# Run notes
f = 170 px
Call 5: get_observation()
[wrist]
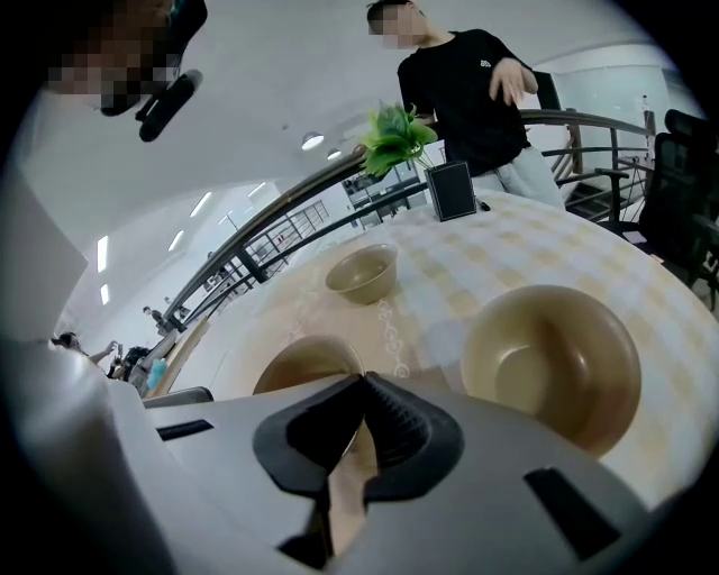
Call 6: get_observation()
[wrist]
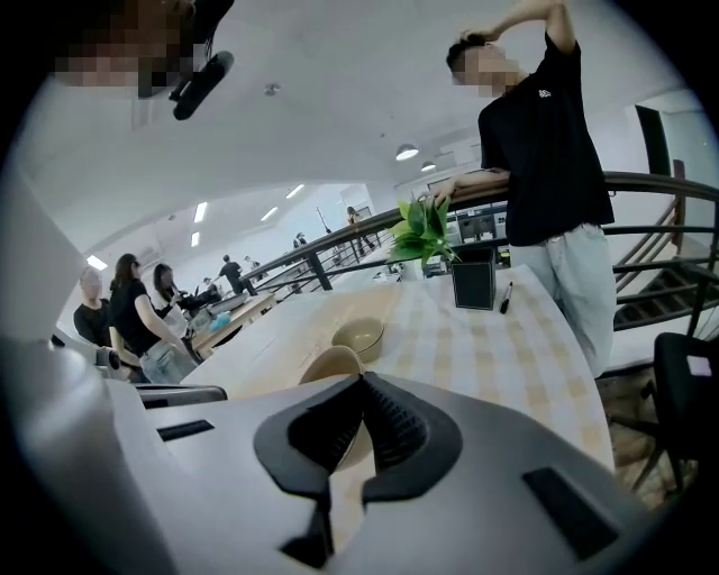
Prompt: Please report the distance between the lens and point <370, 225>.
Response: about 801 mm

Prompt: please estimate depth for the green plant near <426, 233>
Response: about 282 mm

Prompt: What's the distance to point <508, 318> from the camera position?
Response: about 286 mm

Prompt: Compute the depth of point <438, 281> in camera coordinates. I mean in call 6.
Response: about 542 mm

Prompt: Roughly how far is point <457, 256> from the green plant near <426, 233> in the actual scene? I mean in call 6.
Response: about 118 mm

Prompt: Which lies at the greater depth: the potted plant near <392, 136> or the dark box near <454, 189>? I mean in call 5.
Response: the dark box

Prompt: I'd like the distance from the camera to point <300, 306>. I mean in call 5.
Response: about 351 mm

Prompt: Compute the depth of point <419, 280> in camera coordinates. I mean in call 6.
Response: about 602 mm

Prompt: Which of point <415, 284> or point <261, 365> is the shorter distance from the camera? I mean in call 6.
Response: point <261, 365>

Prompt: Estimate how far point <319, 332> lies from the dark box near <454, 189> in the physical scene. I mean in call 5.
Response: about 393 mm

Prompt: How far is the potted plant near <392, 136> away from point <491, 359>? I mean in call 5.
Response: about 362 mm

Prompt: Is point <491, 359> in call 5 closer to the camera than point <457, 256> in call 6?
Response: yes

